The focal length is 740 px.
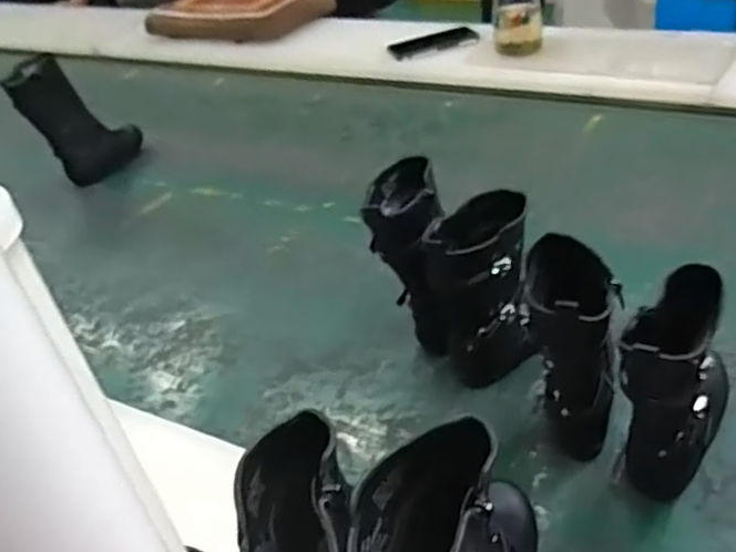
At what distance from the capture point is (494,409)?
2.222 feet

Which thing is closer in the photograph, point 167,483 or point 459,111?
point 167,483

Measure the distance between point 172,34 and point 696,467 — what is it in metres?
1.566

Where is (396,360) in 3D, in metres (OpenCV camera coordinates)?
(0.031, 0.089, 0.762)

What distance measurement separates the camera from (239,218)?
1.091 metres

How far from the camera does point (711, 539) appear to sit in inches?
20.64

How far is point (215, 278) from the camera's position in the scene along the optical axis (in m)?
0.977

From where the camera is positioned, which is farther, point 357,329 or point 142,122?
point 142,122

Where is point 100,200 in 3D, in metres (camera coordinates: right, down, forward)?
(-0.407, -0.110, 1.243)

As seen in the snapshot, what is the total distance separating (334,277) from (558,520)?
440 millimetres

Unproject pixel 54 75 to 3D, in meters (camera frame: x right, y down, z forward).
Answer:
(-0.469, -0.297, 1.252)

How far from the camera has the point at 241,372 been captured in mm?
798

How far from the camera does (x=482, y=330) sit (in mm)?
671

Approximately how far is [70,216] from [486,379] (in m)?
0.801

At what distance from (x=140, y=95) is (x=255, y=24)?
0.298 metres

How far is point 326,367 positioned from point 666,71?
818 millimetres

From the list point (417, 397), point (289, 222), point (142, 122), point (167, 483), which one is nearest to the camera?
point (167, 483)

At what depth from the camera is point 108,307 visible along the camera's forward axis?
95.9cm

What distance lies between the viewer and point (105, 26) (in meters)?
1.921

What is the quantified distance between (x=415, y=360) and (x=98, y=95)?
1099 millimetres

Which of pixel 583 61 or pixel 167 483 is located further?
pixel 583 61

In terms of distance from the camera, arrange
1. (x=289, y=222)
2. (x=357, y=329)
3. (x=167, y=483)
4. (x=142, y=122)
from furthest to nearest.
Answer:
(x=142, y=122) > (x=289, y=222) > (x=357, y=329) > (x=167, y=483)

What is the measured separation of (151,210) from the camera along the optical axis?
116.8 centimetres
